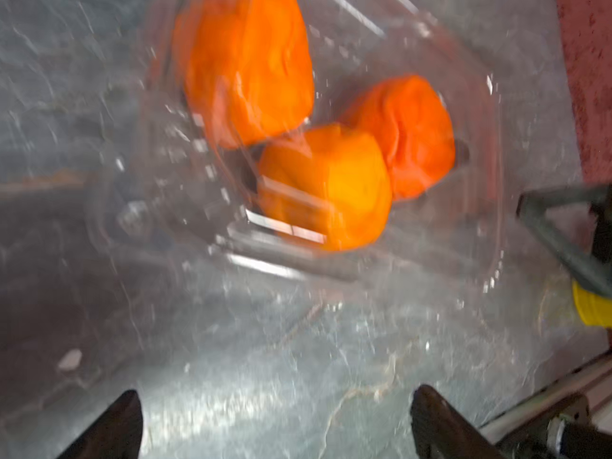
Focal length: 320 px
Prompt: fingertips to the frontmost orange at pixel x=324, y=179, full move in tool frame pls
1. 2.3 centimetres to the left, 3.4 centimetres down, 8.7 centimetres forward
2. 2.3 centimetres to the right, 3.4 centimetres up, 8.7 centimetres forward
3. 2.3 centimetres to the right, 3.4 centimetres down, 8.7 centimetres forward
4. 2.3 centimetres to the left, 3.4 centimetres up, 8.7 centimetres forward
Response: 2.

